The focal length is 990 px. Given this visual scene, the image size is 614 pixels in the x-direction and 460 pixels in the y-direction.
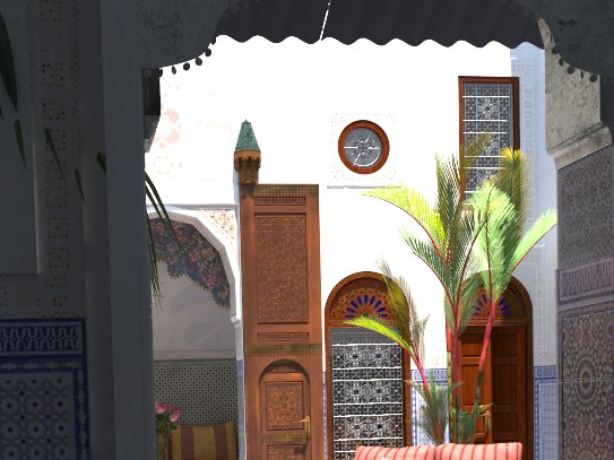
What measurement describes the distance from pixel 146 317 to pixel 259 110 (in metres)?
5.41

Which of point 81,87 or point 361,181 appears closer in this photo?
point 81,87

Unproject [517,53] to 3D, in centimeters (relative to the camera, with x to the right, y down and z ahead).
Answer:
(152, -124, 797)

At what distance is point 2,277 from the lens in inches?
91.8

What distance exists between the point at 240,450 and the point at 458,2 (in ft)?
14.9

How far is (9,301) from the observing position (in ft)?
7.64

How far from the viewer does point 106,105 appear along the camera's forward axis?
217cm

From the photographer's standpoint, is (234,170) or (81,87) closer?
(81,87)

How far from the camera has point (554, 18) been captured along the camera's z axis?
2.45 meters

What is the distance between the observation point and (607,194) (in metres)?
2.47

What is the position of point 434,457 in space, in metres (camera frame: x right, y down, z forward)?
(0.81, 1.40, 6.14)

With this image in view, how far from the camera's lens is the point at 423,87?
7.76 m

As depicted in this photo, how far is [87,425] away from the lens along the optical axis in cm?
232

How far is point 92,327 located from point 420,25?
1.59m

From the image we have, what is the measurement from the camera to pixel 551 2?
245 cm

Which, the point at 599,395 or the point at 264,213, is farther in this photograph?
the point at 264,213

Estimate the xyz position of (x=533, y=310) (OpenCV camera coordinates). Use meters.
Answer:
(1.69, 0.61, 7.67)

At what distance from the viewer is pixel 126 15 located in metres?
2.22

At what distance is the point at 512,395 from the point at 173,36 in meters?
5.92

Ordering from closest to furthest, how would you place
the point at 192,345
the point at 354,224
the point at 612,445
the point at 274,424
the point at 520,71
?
the point at 612,445 < the point at 274,424 < the point at 354,224 < the point at 520,71 < the point at 192,345

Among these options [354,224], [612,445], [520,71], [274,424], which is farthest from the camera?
[520,71]

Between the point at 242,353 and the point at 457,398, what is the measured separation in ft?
5.13

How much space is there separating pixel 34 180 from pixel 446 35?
1.60 meters
